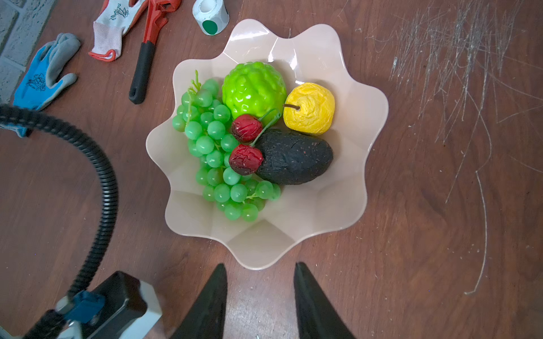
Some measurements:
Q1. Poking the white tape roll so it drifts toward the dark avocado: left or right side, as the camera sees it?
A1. left

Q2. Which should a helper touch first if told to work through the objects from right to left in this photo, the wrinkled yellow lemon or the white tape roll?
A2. the wrinkled yellow lemon

